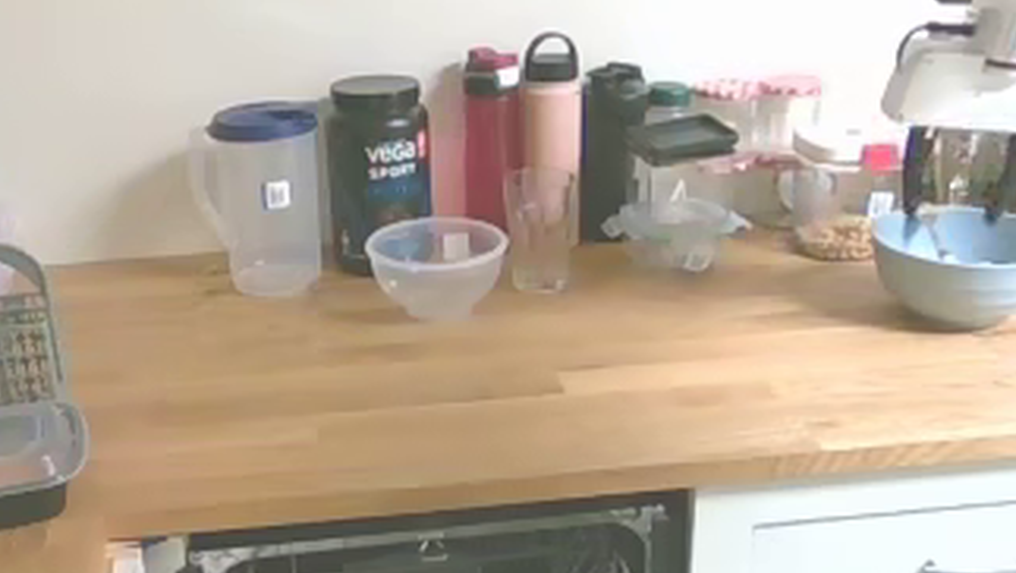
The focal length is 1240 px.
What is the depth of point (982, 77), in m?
1.162
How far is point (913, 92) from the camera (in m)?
1.160
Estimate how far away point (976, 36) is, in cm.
114.0
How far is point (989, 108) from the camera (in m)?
1.174
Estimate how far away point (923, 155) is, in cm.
119.9
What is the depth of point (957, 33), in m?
1.150
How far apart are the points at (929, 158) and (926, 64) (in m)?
0.100
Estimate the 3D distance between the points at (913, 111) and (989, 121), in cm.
7.8
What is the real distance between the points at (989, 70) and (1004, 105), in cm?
4.1
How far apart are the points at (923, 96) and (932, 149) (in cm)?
6.2
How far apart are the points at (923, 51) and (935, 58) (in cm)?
1.4
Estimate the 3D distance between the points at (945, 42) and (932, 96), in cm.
5.0
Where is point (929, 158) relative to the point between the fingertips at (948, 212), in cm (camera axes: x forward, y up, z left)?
-4.2, 4.8, 3.8
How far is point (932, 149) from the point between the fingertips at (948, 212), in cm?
8.2
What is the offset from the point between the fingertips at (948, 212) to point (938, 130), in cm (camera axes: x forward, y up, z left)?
-5.5, 7.4, 3.5
